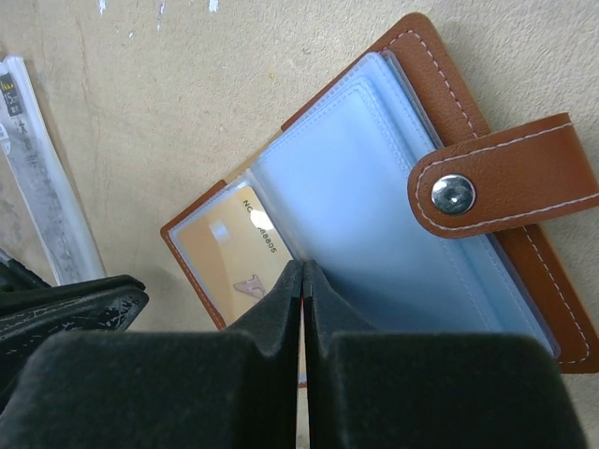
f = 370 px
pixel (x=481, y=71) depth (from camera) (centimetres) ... 9.9
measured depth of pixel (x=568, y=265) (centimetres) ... 10.3
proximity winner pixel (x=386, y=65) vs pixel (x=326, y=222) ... pixel (x=386, y=65)
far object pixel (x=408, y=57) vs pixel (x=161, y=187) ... pixel (x=161, y=187)
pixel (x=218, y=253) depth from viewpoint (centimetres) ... 17.0
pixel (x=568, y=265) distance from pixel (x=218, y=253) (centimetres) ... 13.3
